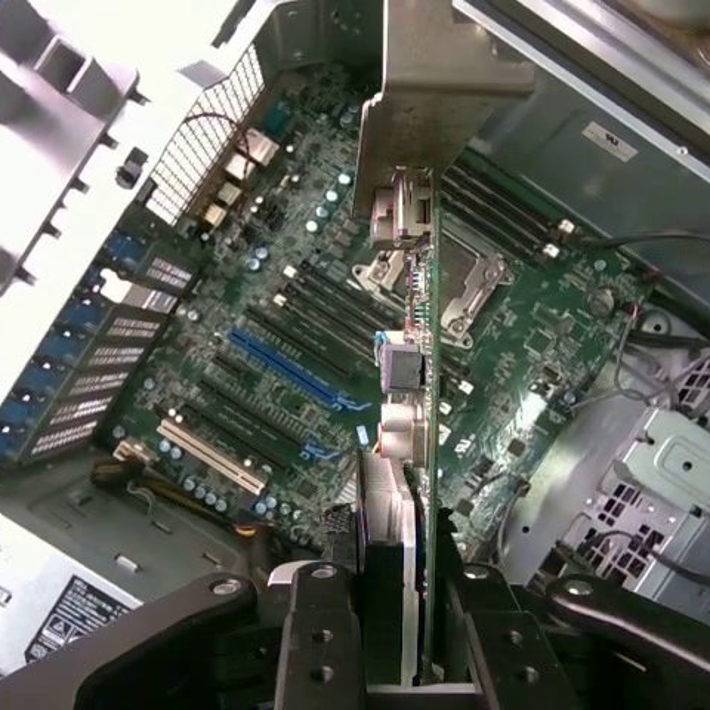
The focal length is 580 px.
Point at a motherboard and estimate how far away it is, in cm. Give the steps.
Pixel: (253, 406)
Endpoints: (191, 236), (542, 457)
Size in the image = sqrt((542 - 191)**2 + (457 - 236)**2) = 415 px
Actual size ~ 30.0 cm
Distance from the camera = focal length * actual size / size in the image = 580 * 30.0 / 415 = 41.9 cm
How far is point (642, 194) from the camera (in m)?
0.342
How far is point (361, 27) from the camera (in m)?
0.360
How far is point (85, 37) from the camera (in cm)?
43.3
